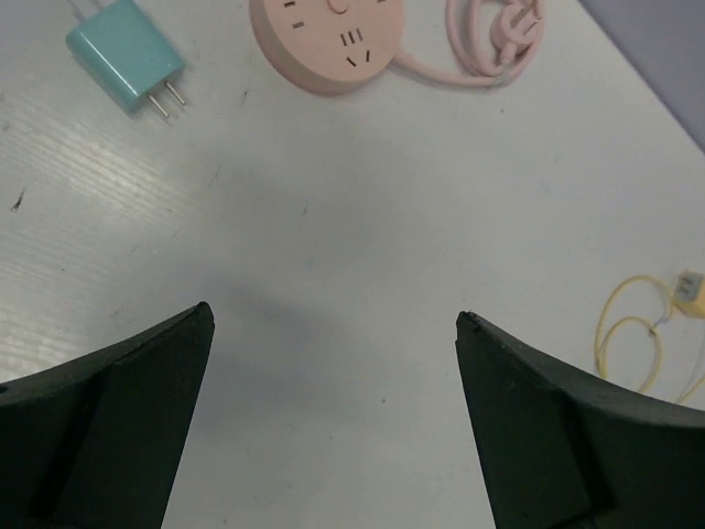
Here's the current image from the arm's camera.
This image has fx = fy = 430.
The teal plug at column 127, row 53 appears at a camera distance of 22.9cm.
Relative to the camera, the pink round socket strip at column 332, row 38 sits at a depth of 27.6cm.
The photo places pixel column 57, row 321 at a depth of 24.7cm.
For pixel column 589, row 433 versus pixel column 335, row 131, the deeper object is pixel column 335, row 131.
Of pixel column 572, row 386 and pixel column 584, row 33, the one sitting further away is pixel column 584, row 33.
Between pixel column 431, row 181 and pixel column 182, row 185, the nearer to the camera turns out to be pixel column 182, row 185.
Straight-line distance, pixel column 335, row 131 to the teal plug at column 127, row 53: 13.8cm.
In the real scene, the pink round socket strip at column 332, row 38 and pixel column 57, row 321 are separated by 24.0cm, point to point.
